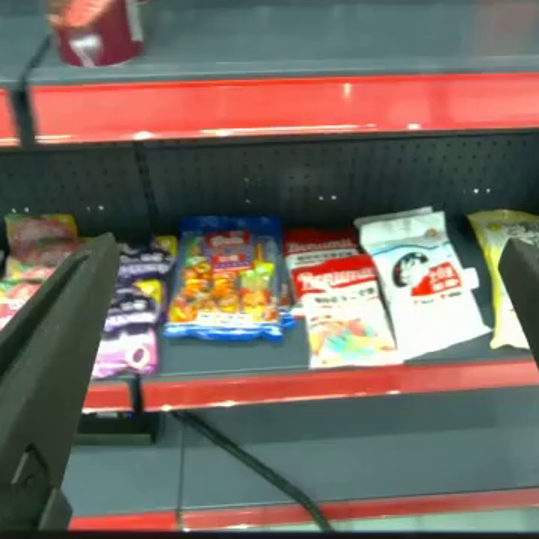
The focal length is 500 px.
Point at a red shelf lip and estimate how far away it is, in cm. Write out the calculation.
Pixel: (187, 109)
Edges: (394, 76), (396, 130)
Size in the image = √((396 − 394)² + (130 − 76)²) = 54 px
True size ≈ 3.8 cm
Depth = focal length × true size / size in the image = 500 × 3.8 / 54 = 35.2 cm
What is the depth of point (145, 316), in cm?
69.5
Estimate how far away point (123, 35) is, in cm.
35.7
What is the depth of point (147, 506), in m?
0.901
